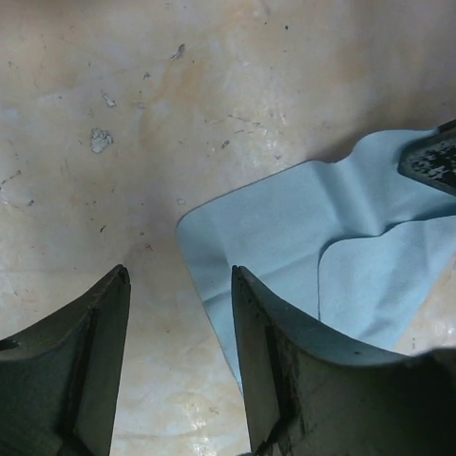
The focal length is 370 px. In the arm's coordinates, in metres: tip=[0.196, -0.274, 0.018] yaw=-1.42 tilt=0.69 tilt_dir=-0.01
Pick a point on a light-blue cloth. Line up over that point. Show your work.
Light-blue cloth: pixel (348, 237)
Where the gripper would land: (179, 271)
Error right in the picture ≈ 0.076 m
Error up in the picture ≈ 0.012 m
Picture right, in the arm's axes = (cos(yaw), sin(yaw)) = (cos(-1.42), sin(-1.42)) = (0.150, -0.989)
Picture up, in the arm's axes = (-sin(yaw), cos(yaw)) = (0.989, 0.150)
Move = error right × picture right + error up × picture up = 0.076 × (0.150, -0.989) + 0.012 × (0.989, 0.150) = (0.023, -0.073) m
New position = tip + move = (0.196, -0.274) + (0.023, -0.073) = (0.219, -0.347) m
Distance to move = √(0.023² + (-0.073)²) = 0.077 m
Lined up to begin with (within 0.02 m)? 0.077 ≥ 0.02, so no
